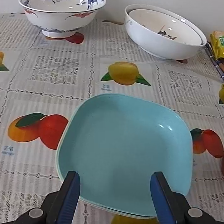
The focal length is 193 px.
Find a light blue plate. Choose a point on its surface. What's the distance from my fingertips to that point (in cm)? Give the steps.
Where the fingertips would meet: at (114, 178), depth ≈ 13.1 cm
Light blue plate: at (127, 142), depth ≈ 24.1 cm
Forward = object depth − fingertip depth = 24.1 − 13.1 = 11.0 cm
Right of the fingertips ≈ 1.6 cm
Down from the fingertips ≈ -1.8 cm
Straight-line distance = √(forward² + right² + down²) = √(11.0² + 1.6² + (-1.8)²) = 11.3 cm
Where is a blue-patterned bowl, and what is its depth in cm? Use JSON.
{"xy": [62, 7], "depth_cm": 38.3}
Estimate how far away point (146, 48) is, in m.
0.360
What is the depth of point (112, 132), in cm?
24.3
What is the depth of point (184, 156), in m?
0.213
